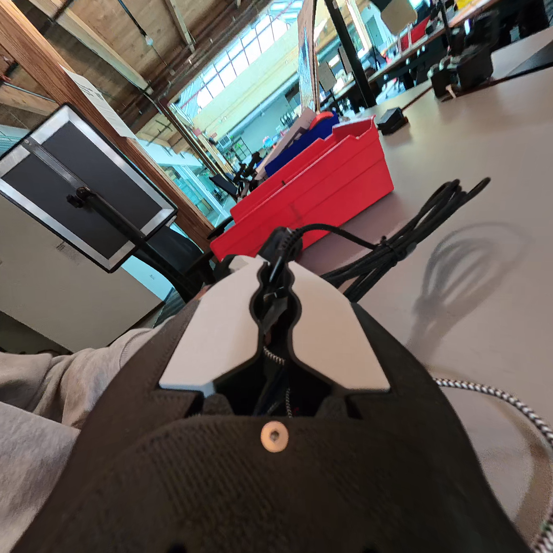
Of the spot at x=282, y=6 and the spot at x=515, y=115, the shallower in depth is the spot at x=515, y=115.
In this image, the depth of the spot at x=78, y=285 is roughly 373 cm.
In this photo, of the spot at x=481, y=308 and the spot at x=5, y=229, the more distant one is the spot at x=5, y=229.
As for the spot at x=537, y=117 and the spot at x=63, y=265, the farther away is the spot at x=63, y=265.
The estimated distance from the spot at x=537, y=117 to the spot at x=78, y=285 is 492 cm.
